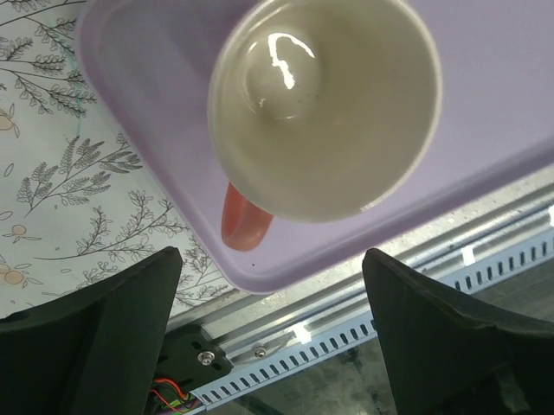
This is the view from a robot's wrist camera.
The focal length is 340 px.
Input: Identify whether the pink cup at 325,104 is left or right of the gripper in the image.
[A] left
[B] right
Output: B
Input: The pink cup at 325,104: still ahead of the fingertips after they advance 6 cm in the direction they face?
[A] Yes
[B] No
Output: A
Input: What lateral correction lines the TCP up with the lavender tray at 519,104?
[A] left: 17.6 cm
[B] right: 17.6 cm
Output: B
